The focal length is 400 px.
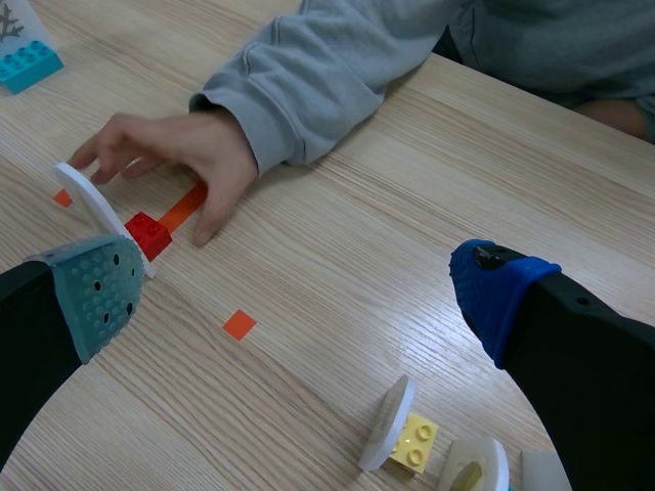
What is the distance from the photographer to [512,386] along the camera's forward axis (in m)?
0.30

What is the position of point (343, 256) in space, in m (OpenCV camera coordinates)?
(0.008, 0.011, 0.349)

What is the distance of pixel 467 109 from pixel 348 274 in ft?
0.78

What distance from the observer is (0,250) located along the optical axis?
0.35 meters

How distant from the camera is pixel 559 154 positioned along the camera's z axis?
40.7 centimetres

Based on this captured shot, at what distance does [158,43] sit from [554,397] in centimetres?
55.6

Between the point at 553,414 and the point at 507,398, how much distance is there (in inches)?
9.50

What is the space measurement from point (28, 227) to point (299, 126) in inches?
10.33

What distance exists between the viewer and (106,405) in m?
0.29

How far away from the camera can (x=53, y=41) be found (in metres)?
0.49

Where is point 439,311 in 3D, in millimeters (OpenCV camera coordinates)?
(86, 55, 326)

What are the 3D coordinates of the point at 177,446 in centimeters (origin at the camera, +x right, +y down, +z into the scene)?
(-10.9, 14.1, 27.6)

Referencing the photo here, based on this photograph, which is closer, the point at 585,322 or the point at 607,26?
the point at 585,322

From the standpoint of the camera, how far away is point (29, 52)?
447mm

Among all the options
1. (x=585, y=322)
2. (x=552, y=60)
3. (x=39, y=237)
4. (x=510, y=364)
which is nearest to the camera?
(x=585, y=322)

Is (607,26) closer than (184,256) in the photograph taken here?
No

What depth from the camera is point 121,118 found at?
322mm

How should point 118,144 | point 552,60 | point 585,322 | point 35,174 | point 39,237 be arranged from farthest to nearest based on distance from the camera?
point 552,60
point 35,174
point 39,237
point 118,144
point 585,322

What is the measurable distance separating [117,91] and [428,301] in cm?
40.5

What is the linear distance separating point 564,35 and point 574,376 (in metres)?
0.46

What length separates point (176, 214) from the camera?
36.7 cm

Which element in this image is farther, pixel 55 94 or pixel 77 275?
pixel 55 94

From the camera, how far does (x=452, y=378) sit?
30.0 centimetres
